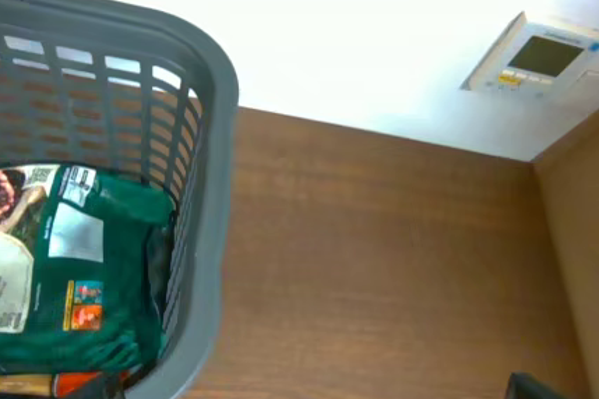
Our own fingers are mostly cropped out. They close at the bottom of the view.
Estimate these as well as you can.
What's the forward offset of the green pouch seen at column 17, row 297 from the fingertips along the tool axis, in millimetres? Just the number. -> 245
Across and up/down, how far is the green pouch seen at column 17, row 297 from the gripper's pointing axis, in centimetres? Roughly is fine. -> 25 left, 14 down
